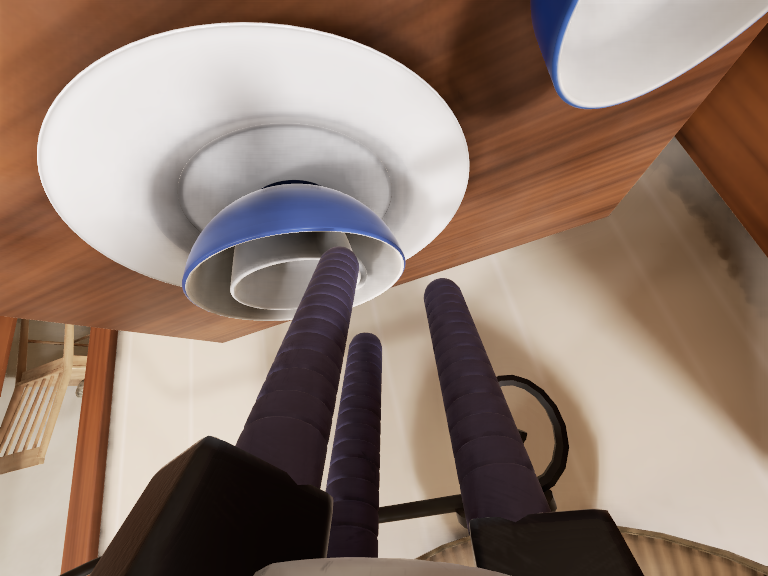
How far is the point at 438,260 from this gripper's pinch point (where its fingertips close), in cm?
28.9

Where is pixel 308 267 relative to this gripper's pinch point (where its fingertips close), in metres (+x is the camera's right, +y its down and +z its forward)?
(-0.065, -0.022, 0.112)

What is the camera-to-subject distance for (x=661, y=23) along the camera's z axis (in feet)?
0.42

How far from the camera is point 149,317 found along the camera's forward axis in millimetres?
374

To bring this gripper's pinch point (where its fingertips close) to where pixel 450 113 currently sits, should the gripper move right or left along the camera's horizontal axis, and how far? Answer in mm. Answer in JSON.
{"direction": "right", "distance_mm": 37}

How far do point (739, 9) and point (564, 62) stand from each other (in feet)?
0.19

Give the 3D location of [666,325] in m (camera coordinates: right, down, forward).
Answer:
(0.437, 0.058, 0.452)

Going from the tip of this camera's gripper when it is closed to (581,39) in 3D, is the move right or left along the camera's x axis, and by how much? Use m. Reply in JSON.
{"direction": "right", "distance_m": 0.094}

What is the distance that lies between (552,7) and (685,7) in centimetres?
7.7

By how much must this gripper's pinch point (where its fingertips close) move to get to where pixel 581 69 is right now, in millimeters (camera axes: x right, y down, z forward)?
(92, -105, -6)

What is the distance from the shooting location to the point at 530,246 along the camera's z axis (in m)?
0.55

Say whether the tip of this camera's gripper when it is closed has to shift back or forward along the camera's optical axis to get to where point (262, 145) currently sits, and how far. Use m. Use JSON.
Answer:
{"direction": "forward", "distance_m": 0.035}

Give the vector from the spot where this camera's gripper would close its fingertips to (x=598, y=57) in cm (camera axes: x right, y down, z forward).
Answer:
(10.1, -11.2, -0.4)

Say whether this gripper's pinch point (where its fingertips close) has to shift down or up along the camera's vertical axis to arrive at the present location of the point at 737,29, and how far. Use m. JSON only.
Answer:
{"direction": "up", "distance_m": 0.104}

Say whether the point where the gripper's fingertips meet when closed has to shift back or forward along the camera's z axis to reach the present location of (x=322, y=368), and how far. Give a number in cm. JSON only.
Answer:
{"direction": "back", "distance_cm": 7.5}

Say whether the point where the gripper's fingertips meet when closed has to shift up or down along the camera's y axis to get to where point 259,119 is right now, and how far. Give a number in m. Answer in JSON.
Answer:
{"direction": "up", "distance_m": 0.091}

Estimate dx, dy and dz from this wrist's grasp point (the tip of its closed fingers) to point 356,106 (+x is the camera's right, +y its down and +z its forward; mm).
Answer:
(-14, -97, 9)

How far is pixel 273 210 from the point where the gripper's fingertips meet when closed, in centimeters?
7.2

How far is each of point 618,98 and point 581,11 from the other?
0.04 m

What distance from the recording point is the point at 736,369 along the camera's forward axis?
41.4 cm
